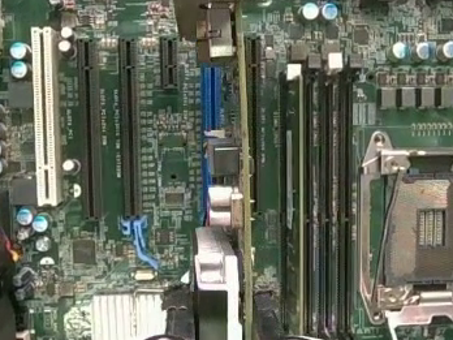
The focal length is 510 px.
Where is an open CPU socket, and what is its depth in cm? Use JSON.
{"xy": [431, 216], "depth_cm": 27.2}
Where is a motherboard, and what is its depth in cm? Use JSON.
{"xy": [100, 29], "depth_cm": 26.0}
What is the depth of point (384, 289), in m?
0.27
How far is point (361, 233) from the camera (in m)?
0.27
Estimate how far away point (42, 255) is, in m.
0.27
